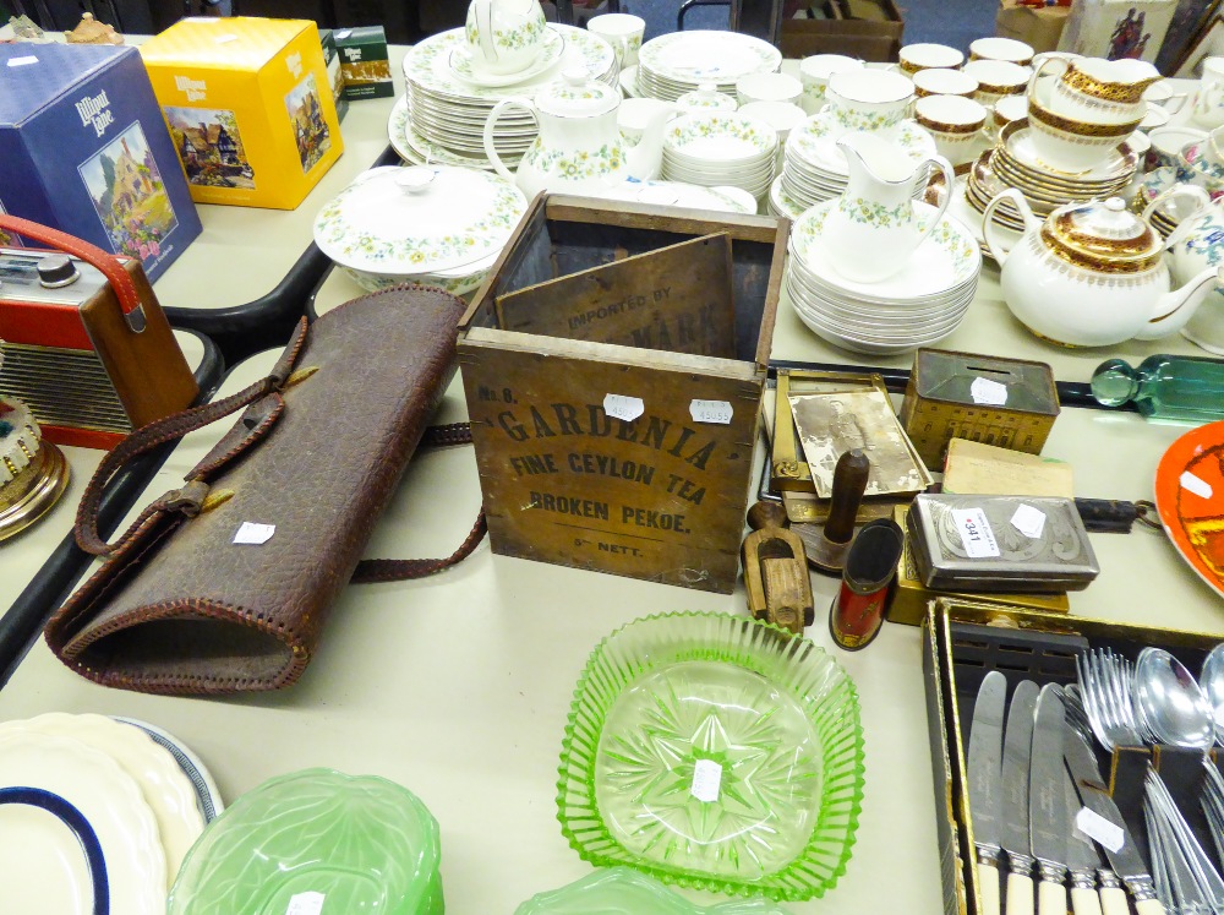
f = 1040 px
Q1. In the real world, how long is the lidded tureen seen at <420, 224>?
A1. I'd guess 20.3 cm.

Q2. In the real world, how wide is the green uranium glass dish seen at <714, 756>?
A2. It measures about 19.1 cm.

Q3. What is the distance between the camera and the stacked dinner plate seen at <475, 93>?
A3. It's roughly 119.7 cm from the lens.

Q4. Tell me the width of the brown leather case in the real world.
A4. Around 18.2 cm, I'd say.

